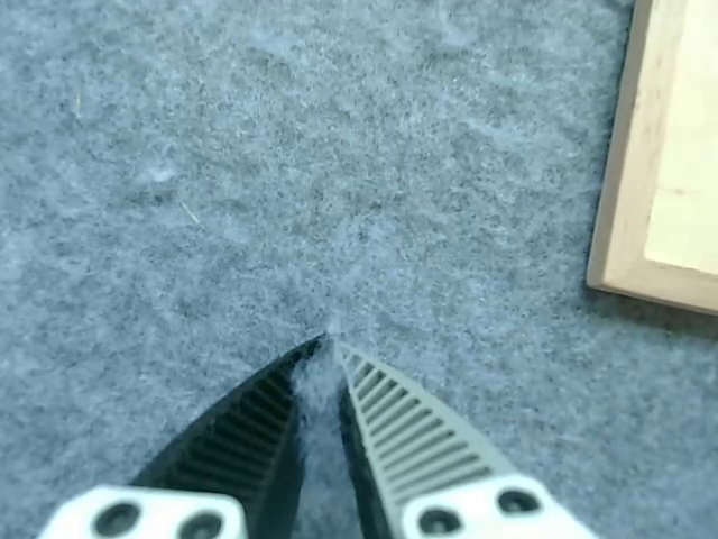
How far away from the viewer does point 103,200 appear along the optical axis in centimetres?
12.8

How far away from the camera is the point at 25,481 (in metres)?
0.123

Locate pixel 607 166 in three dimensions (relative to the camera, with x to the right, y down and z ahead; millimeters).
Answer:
(63, -26, 129)

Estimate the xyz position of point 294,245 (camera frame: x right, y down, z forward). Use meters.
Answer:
(-0.016, -0.006, 0.126)

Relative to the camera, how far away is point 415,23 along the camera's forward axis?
0.129 meters

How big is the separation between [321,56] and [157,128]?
4.5 centimetres

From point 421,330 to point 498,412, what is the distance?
0.027 m

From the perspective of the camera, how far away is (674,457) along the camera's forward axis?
0.409ft

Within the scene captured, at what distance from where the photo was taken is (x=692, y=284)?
0.119 metres

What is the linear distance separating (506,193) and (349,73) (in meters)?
0.050

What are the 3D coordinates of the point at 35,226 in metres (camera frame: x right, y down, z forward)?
(-0.081, -0.011, 0.127)

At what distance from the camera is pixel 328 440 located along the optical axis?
0.393 feet

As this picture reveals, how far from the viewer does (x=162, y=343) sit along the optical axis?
125 mm

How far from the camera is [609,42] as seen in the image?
0.130 metres

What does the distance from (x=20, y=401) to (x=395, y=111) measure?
0.383 feet

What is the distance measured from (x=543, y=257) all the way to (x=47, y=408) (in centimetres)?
12.7

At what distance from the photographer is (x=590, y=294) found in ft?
0.417

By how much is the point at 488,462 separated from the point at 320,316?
0.056 m
